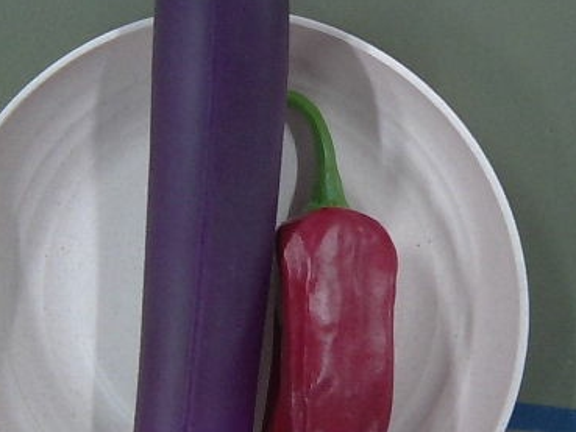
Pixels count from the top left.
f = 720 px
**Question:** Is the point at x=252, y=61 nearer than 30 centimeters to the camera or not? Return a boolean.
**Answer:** true

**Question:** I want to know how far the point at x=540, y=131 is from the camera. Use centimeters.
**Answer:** approx. 25.5 centimeters

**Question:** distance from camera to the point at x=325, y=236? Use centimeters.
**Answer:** approx. 22.9 centimeters

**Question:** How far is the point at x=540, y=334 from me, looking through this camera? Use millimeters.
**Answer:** approx. 258 millimeters

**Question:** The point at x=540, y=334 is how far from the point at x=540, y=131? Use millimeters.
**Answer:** approx. 74 millimeters

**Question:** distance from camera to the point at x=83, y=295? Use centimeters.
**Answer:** approx. 27.7 centimeters

